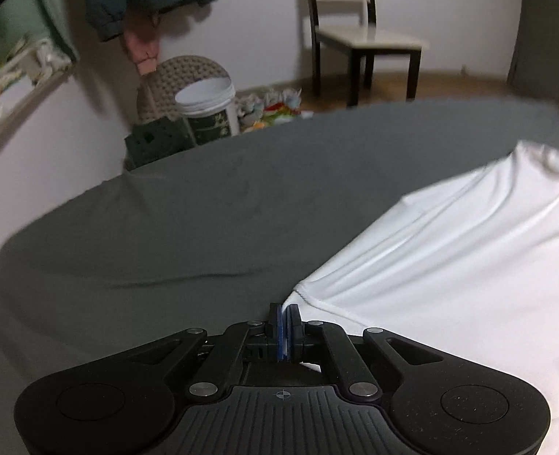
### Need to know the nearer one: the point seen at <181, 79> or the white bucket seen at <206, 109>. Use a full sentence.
Between the point seen at <181, 79> and the white bucket seen at <206, 109>, the one that comes first in depth is the white bucket.

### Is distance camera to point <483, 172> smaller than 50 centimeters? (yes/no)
yes

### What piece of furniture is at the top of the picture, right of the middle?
a chair

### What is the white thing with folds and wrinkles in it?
a piece of cloth

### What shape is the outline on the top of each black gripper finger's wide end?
Each outline is an oval.

